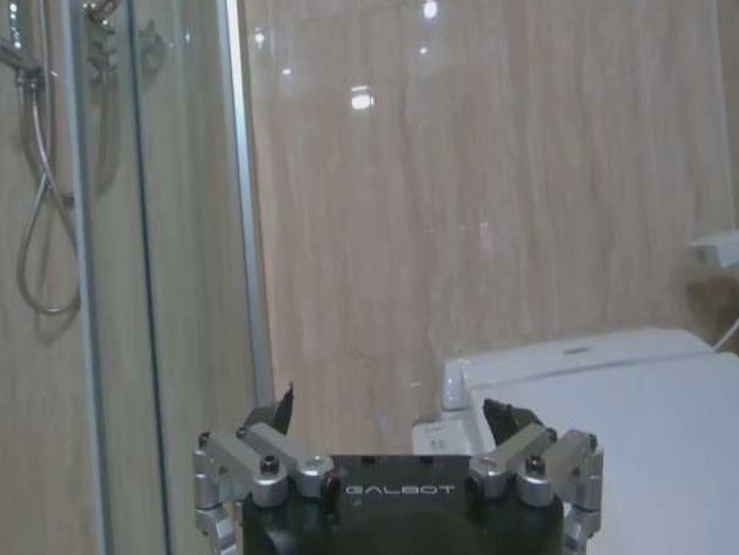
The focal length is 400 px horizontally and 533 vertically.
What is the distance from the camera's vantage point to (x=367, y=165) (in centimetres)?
90.4

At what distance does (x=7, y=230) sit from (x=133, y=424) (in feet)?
2.537

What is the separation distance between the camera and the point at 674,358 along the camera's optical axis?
1.745ft

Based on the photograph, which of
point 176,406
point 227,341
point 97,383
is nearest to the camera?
point 97,383

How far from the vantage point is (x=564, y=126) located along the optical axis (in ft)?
2.841

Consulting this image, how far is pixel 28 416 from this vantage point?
901mm

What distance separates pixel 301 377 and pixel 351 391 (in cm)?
11.2

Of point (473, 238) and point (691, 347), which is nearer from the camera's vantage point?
point (691, 347)

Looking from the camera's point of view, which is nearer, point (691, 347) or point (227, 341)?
point (691, 347)

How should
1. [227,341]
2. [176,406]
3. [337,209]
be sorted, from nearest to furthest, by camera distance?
1. [176,406]
2. [227,341]
3. [337,209]

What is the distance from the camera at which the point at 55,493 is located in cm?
88.0

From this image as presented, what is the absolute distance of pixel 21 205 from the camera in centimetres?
93.0

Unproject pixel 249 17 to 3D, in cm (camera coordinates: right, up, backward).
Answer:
(-29.0, 46.8, -95.9)

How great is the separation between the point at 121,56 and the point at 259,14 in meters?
0.512

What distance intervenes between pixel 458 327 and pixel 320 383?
12.30 inches

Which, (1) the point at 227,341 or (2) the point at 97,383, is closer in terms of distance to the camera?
(2) the point at 97,383

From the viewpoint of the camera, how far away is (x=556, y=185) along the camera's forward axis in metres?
0.862

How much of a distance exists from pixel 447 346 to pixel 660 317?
0.454 m

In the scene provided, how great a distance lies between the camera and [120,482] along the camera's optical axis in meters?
0.440

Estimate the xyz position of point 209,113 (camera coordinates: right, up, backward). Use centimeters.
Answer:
(-32.4, 24.8, -80.3)

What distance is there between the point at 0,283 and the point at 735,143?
5.380 feet

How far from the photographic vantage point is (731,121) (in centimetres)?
81.8

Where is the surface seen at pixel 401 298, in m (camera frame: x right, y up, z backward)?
(0.067, -0.035, -0.867)
